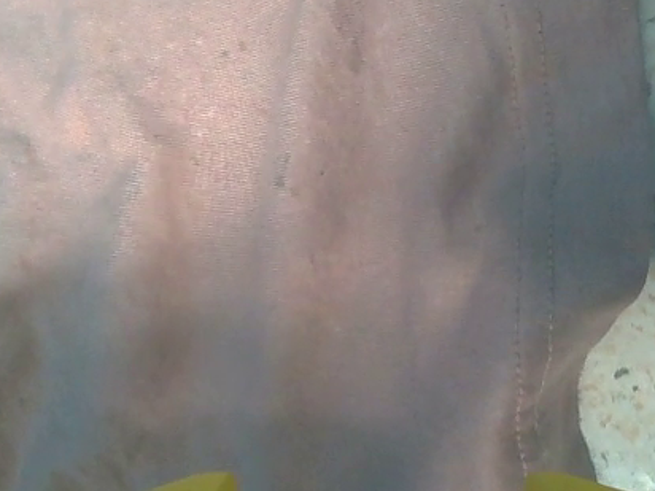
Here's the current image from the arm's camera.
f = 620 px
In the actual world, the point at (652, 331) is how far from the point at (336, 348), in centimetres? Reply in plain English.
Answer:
A string stretched from the point at (652, 331) to the point at (336, 348) would measure 8.0 centimetres.
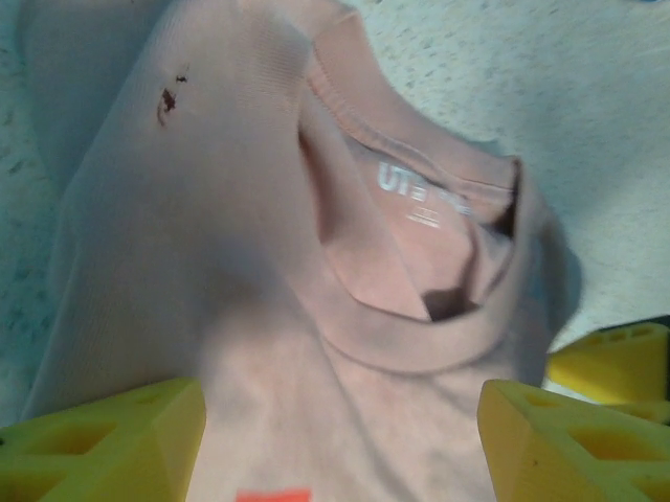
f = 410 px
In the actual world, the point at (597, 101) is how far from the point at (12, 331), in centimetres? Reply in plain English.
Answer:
A string stretched from the point at (597, 101) to the point at (12, 331) would measure 36.4 centimetres.
